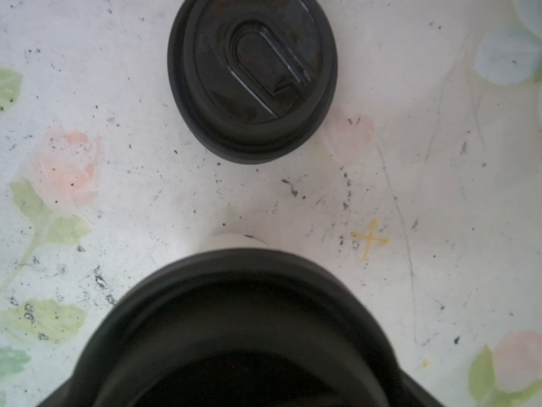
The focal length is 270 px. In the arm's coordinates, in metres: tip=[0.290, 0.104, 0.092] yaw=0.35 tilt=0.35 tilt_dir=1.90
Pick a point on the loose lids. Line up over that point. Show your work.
Loose lids: pixel (251, 71)
Going straight down, the gripper lands at: (235, 283)
Offset right in the picture: about 0.008 m
Offset up in the picture: about 0.112 m
Picture right, in the arm's axes = (cos(yaw), sin(yaw)) = (cos(0.35), sin(0.35)) = (0.939, 0.343)
Picture up, in the arm's axes = (-sin(yaw), cos(yaw)) = (-0.343, 0.939)
Move = offset right * picture right + offset up * picture up = 0.008 * (0.939, 0.343) + 0.112 * (-0.343, 0.939) = (-0.031, 0.108) m
Target = tip + move = (0.290, 0.104) + (-0.031, 0.108) = (0.259, 0.212) m
Length of the move = sqrt((-0.031)^2 + 0.108^2) = 0.112 m
Lined up already (within 0.02 m)? 0.112 >= 0.02, so no
